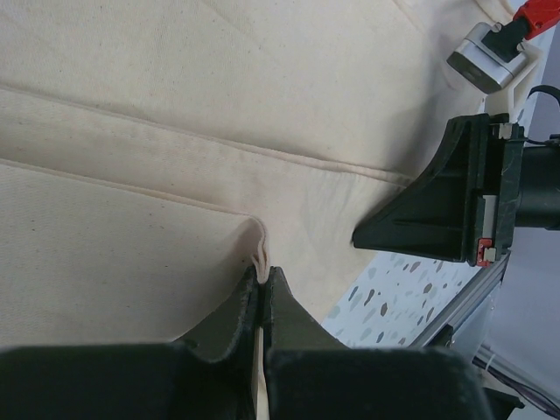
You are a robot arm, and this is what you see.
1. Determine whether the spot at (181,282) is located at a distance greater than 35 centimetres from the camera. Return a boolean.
False
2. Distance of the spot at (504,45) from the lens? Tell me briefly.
Roughly 21.2 centimetres from the viewpoint.
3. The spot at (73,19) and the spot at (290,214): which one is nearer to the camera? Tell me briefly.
Closer: the spot at (73,19)
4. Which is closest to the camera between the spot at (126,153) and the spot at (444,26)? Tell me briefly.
the spot at (126,153)
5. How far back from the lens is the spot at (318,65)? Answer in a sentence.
It's roughly 19.7 centimetres from the lens.
